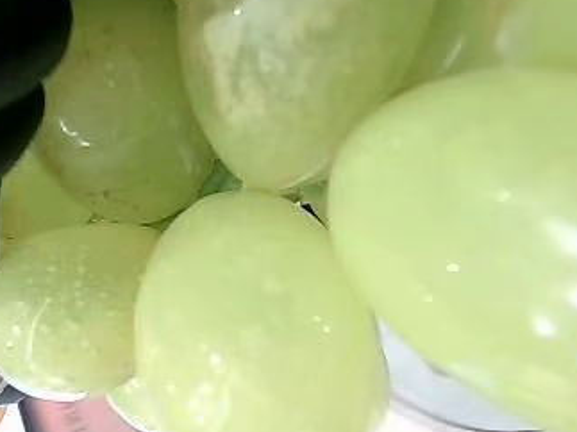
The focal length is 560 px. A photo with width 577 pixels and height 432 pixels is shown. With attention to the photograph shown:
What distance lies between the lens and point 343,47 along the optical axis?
65 mm

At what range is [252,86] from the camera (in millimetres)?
79

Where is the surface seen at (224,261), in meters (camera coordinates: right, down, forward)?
(-0.010, 0.007, 0.090)

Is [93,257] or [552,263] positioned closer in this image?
[552,263]

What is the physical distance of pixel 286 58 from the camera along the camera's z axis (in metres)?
0.071

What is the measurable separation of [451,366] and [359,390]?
0.018 meters

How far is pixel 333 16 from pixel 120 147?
0.043 meters

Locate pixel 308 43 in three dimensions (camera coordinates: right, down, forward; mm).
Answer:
(2, -19, 67)

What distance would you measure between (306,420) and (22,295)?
1.85 inches

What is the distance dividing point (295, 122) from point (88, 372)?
0.177 feet

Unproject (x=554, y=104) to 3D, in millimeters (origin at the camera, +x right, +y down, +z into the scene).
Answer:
(24, -10, 57)

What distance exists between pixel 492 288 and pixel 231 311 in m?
0.039

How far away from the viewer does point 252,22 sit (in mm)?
69

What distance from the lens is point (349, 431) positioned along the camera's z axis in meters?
0.092

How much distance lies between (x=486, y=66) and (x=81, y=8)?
5.6cm

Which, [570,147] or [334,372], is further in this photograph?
[334,372]

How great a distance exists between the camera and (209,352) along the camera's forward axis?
0.284 feet

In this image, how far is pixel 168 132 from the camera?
0.307ft

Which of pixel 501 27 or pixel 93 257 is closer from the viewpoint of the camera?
pixel 501 27

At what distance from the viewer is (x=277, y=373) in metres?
0.086

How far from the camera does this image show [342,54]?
0.066 metres
